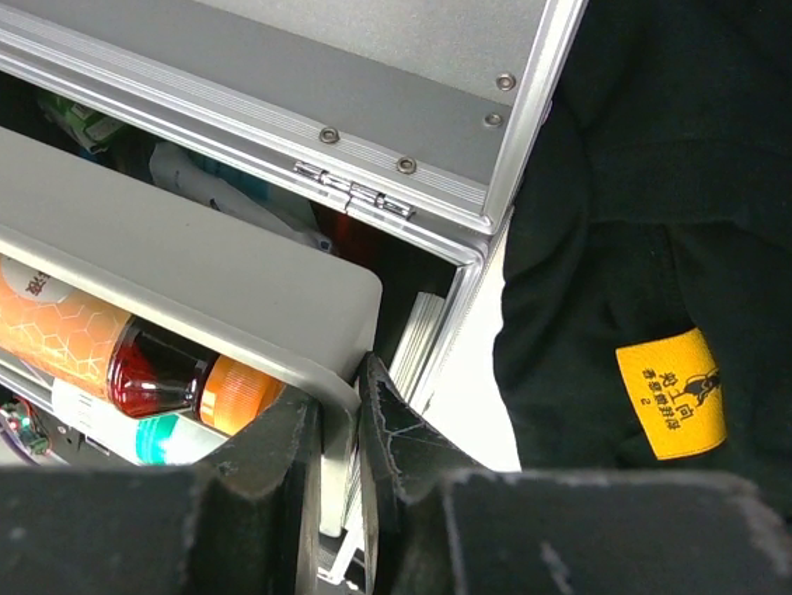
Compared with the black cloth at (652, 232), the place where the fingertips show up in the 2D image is lower.
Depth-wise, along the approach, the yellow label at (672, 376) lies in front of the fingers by 1 inch.
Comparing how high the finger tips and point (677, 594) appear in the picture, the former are higher.
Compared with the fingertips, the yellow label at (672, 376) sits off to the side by 5 inches to the right.
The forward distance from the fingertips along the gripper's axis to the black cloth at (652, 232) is 2 inches.
